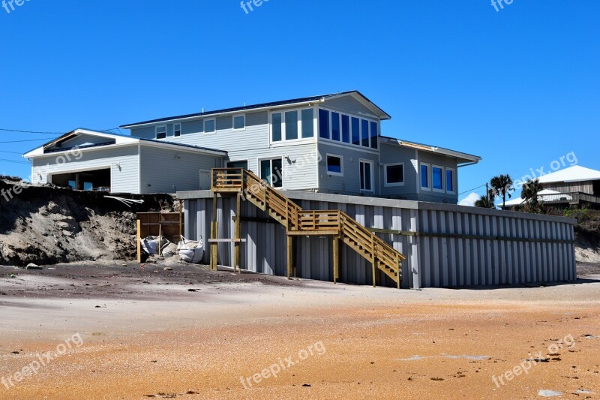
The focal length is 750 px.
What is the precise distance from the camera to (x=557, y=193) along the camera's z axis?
7294 cm

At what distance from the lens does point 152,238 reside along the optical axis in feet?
114

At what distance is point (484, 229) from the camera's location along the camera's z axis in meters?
34.1

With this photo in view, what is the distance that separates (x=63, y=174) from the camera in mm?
42656

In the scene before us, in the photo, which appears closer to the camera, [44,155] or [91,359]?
[91,359]

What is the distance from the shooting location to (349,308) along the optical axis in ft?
64.3

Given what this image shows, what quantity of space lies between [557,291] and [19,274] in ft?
65.8

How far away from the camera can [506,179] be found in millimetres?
66625

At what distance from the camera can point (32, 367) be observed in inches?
385

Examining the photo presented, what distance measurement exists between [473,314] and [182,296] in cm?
859

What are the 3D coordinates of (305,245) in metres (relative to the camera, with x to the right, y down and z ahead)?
(0.24, 1.94, 32.41)

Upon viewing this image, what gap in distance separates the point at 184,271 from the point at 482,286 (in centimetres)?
1287

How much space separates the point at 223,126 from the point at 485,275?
16.9 meters

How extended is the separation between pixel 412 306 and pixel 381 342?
815 centimetres

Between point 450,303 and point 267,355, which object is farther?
point 450,303

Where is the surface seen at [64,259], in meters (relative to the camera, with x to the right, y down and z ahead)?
(-9.74, 2.45, 31.06)

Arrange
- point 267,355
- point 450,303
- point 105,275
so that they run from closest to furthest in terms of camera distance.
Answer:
1. point 267,355
2. point 450,303
3. point 105,275

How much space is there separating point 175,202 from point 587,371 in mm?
29077

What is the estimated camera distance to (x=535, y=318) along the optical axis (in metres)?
16.8

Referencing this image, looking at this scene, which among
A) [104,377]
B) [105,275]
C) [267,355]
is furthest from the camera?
[105,275]

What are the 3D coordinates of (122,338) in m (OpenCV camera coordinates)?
(-3.06, 2.38, 12.93)

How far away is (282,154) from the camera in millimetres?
39344

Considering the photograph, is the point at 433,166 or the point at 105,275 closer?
the point at 105,275
